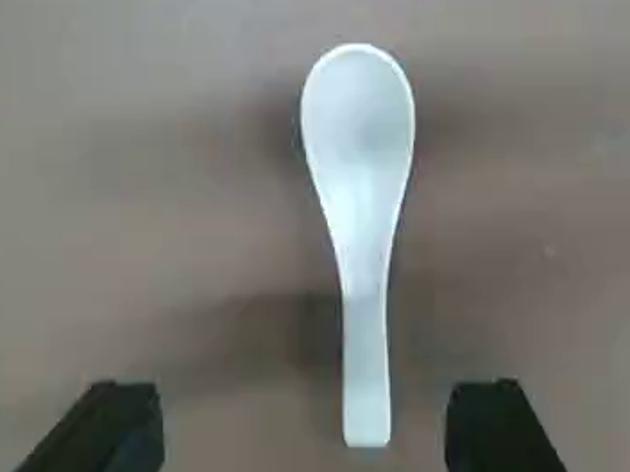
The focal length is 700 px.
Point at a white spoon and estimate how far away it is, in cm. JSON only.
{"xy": [362, 231], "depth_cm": 23.3}
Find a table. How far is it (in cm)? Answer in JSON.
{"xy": [47, 195], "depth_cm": 23.3}
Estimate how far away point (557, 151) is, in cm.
23.3
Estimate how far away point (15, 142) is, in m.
0.23
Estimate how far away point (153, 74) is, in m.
0.23
